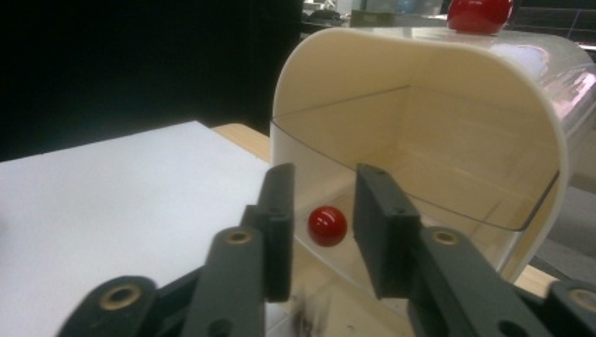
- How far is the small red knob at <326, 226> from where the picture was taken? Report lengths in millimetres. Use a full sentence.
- From the viewpoint of this photo, the small red knob at <326, 226> is 121 mm away.
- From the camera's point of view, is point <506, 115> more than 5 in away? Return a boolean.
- true
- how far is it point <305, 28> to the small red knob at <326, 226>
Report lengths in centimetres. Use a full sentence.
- A string stretched from point <305, 28> to the small red knob at <326, 226> would measure 122.2 cm.
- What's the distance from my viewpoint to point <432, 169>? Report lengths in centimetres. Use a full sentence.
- Measured from the camera, point <432, 169> is 25.3 cm away.
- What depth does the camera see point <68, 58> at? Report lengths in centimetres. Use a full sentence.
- From where the picture was taken, point <68, 58> is about 63.7 cm away.
